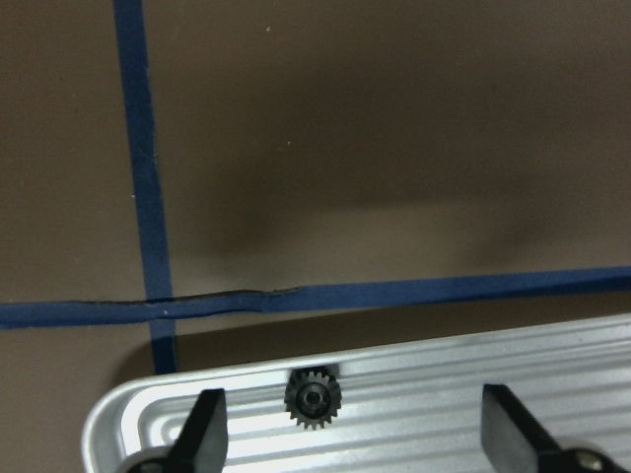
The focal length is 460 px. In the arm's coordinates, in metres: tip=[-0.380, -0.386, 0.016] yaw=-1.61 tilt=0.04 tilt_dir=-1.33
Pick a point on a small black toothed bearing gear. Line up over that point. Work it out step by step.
Small black toothed bearing gear: at (312, 393)
Spot straight below the gripper: (343, 370)
Gap right in the picture ~ -0.014 m
Gap up in the picture ~ -0.008 m
Picture right, in the arm's axes = (cos(yaw), sin(yaw)) = (cos(-1.61), sin(-1.61)) = (-0.039, -0.999)
Picture up, in the arm's axes = (-sin(yaw), cos(yaw)) = (0.999, -0.039)
Move = gap right * picture right + gap up * picture up = -0.014 * (-0.039, -0.999) + (-0.008) * (0.999, -0.039) = (-0.007, 0.014) m
New position = tip + move = (-0.380, -0.386) + (-0.007, 0.014) = (-0.387, -0.372) m
Distance to move = sqrt((-0.007)**2 + 0.014**2) = 0.016 m
Lined up to begin with (within 0.02 m)? 0.016 < 0.02, so yes
